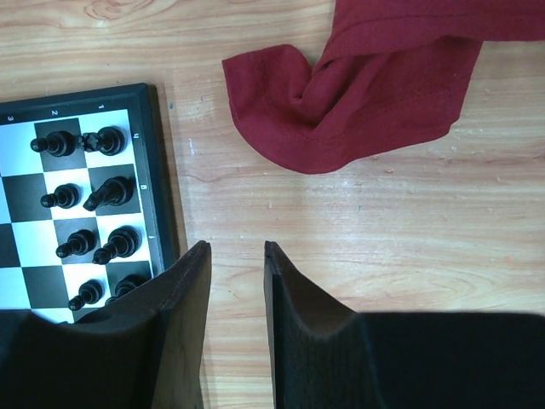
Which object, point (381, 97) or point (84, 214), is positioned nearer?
point (381, 97)

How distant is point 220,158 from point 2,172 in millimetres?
145

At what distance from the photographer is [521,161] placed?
0.220 metres

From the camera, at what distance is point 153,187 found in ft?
0.738

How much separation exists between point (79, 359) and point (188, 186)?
20.2cm

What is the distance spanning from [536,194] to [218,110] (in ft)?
0.645

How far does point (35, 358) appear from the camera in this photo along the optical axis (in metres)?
0.034

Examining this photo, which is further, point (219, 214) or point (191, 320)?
point (219, 214)

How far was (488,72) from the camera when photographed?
0.212 m

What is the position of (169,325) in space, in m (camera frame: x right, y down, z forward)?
(-0.021, 0.024, 0.073)

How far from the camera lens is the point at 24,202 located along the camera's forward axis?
9.16 inches

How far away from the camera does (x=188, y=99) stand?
8.96 inches

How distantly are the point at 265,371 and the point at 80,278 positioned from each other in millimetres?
145

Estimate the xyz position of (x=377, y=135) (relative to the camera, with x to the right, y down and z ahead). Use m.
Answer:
(0.061, -0.040, 0.217)

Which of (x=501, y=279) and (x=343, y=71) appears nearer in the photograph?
(x=343, y=71)

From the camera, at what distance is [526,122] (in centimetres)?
21.6

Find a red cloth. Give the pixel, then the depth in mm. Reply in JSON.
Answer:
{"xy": [337, 94], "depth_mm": 182}

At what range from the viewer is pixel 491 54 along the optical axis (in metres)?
0.210
